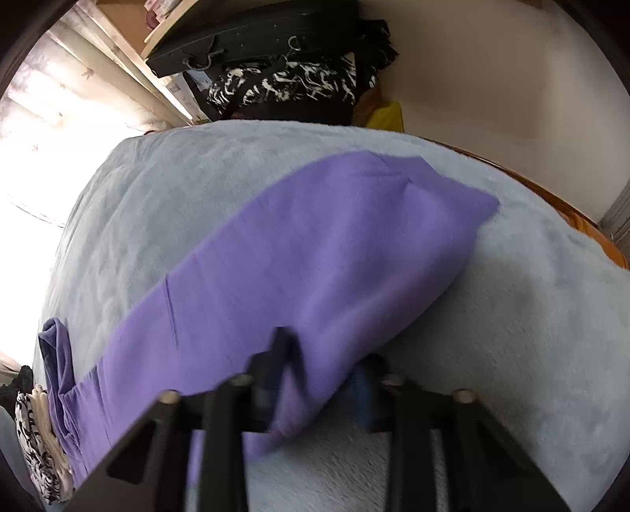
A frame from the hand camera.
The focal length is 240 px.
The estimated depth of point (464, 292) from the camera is 0.104 m.
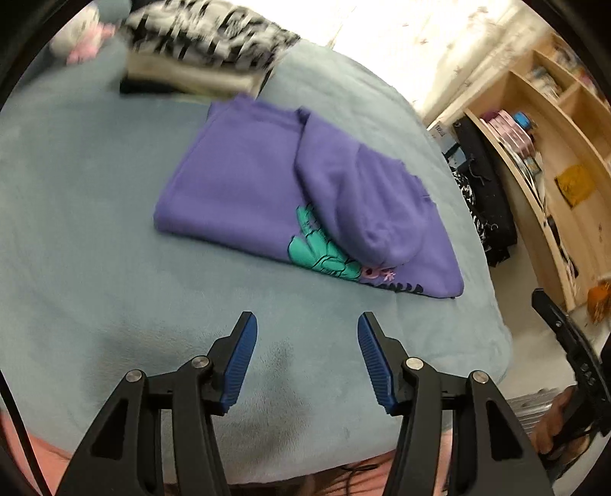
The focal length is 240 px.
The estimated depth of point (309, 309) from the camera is 0.227 m.
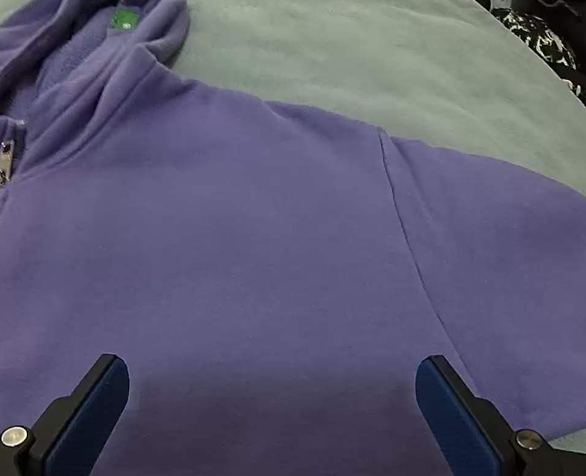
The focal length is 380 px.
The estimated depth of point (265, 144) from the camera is 0.212 m.
